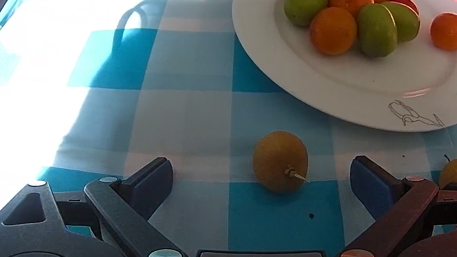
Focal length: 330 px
Query: is a 1 centimetre opening between the fingers too small for the brownish round fruit at pixel (279, 153)? (Y/N)
Result: Y
Query: Where is the brownish round fruit at pixel (279, 153) vertically in the frame compared to the white plate at pixel (423, 87), up or down?
Result: down
Query: Relative position in the image: is the white plate at pixel (423, 87) right or left of the brownish round fruit at pixel (279, 153)?
Result: right
